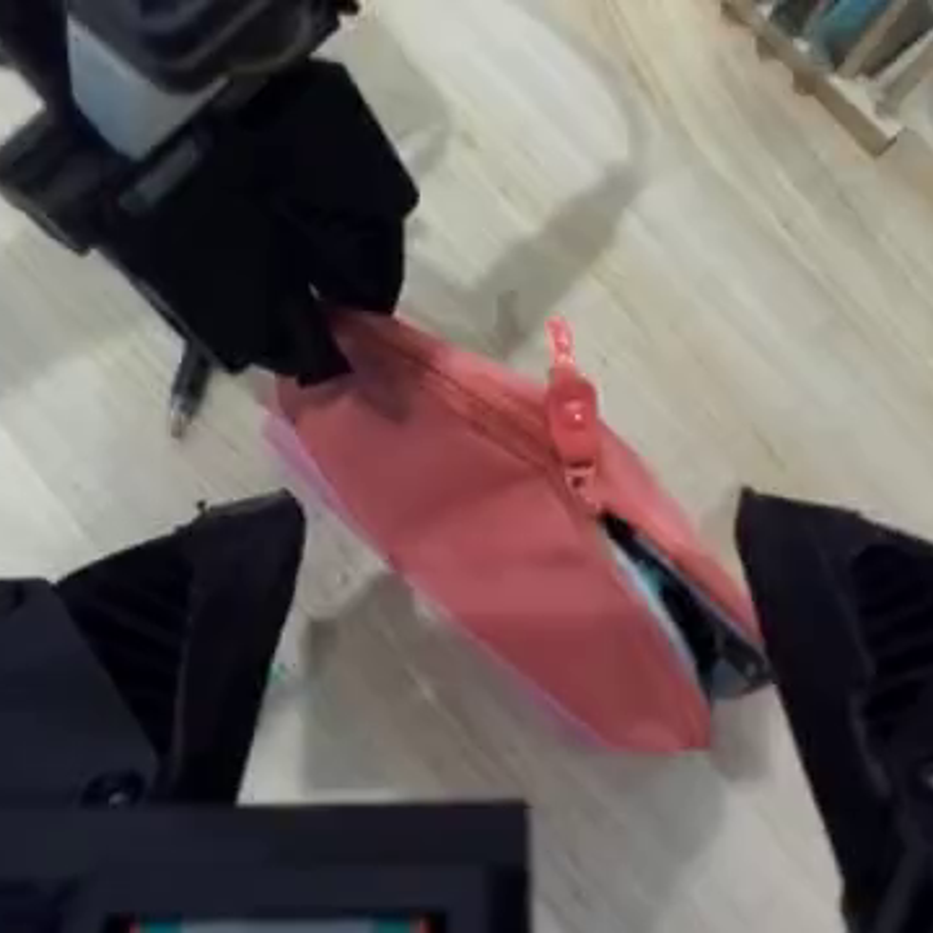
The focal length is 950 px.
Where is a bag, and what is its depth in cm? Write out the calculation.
Position in the image: (465, 462)
Edge pixels: (343, 314), (732, 695)
Apparent size = sqrt((732 - 343)^2 + (695 - 314)^2) = 545 px
True size ≈ 19.9 cm
Distance = focal length * true size / apparent size = 950 * 19.9 / 545 = 34.7 cm
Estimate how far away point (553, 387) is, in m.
0.33
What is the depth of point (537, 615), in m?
0.34
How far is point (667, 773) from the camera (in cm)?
39.6
